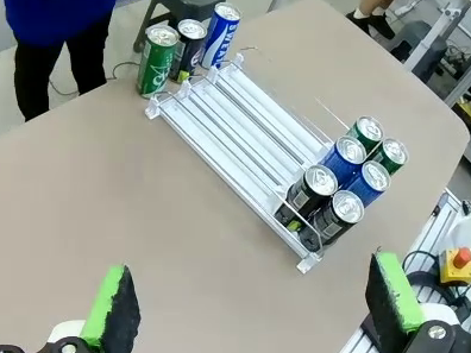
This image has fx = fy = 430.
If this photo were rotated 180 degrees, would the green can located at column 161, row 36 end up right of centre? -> yes
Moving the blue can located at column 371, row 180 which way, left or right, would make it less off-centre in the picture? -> left
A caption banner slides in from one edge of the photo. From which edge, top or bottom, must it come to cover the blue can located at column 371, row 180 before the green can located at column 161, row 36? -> bottom
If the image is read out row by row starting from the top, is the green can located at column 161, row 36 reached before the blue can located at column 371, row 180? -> yes
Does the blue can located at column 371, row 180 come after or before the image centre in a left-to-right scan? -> after
